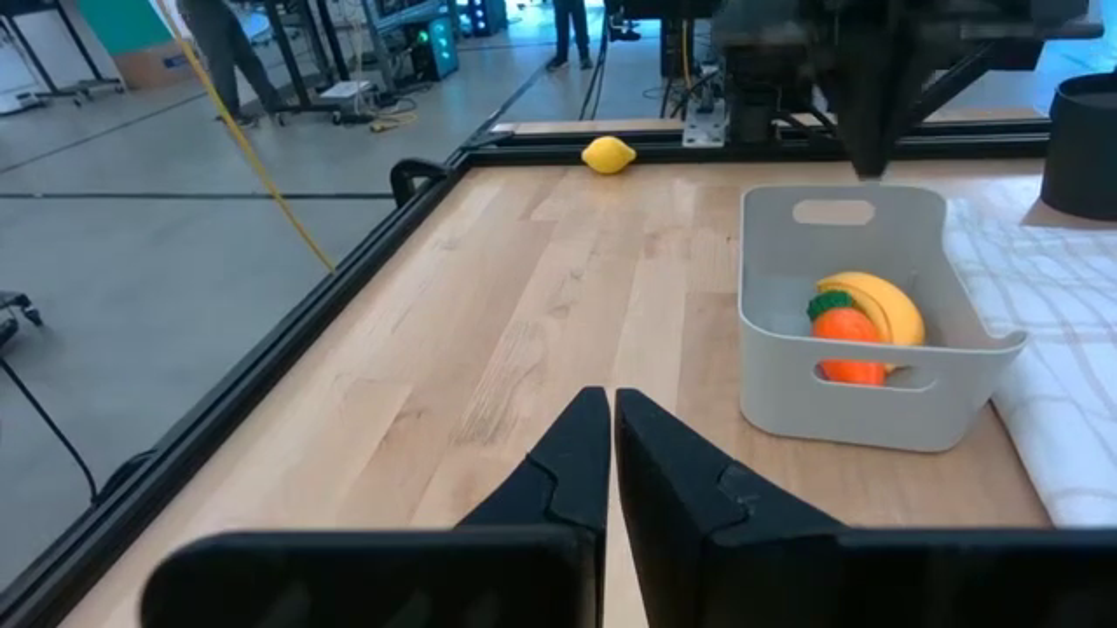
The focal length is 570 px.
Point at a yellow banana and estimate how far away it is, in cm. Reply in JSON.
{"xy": [882, 299], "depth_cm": 38.3}
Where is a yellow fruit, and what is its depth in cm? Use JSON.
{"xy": [606, 156], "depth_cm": 69.5}
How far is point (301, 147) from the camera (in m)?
4.13
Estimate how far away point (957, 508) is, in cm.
29.5
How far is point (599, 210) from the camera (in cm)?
63.2
